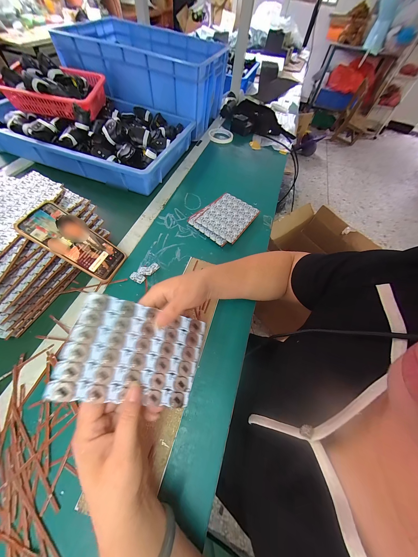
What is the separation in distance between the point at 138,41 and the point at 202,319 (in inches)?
48.81

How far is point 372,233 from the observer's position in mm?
1744

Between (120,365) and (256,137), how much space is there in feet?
2.95

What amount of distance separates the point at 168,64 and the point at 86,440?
2.948 feet

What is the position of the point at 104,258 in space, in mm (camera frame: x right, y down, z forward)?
(-214, -41, 373)

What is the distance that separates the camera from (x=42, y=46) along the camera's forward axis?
4.571 feet

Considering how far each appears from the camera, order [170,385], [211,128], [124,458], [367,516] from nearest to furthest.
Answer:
1. [367,516]
2. [124,458]
3. [170,385]
4. [211,128]

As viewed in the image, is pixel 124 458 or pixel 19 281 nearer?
pixel 124 458

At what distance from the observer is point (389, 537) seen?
0.398 ft

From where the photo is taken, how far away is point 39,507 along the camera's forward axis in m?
0.22

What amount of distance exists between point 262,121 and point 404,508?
3.376 feet

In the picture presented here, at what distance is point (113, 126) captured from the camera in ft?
1.61

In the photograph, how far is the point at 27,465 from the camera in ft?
0.78

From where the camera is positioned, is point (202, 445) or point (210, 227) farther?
point (210, 227)

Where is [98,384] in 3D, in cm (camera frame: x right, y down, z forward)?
(-11.6, 11.1, 19.1)

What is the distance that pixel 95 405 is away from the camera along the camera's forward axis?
0.618 ft

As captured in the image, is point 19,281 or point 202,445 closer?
point 202,445

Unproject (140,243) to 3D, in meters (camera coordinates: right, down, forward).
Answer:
(-0.164, -0.083, 0.434)

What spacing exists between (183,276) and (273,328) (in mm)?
985

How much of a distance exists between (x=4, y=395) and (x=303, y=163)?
9.210ft

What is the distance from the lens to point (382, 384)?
0.16m

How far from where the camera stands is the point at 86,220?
0.39 m

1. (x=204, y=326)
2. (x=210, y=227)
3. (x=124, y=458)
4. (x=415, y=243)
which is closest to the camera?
(x=124, y=458)
